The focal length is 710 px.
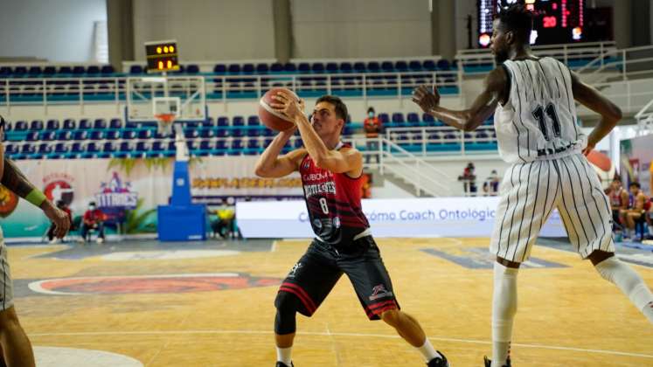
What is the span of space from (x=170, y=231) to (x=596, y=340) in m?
14.3

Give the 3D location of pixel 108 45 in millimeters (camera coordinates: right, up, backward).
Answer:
(-8272, 5266, -27062)

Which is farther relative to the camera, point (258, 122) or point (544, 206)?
point (258, 122)

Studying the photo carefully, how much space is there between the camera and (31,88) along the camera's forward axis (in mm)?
25641

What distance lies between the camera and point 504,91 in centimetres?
362

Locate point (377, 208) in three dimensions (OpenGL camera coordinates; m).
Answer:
(1.23, -0.60, -17.28)

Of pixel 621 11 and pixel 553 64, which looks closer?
pixel 553 64

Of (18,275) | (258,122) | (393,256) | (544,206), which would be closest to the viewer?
(544,206)

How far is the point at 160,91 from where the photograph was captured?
23812 millimetres

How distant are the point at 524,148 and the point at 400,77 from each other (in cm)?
2252

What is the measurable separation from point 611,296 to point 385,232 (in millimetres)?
10070

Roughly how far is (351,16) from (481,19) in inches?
255

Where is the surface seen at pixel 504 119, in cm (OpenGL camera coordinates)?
(92, 33, -367)

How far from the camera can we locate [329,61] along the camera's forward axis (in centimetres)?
2698

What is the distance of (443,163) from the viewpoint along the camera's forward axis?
70.0 feet

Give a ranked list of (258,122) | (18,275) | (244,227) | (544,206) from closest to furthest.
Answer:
(544,206) → (18,275) → (244,227) → (258,122)

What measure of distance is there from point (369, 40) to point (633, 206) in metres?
15.6

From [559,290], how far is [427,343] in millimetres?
4456

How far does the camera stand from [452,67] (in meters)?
26.5

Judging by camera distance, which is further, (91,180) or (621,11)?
(621,11)

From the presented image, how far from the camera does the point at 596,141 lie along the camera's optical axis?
13.3 ft

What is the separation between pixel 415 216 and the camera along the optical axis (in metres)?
17.3

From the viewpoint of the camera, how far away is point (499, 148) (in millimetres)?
3807
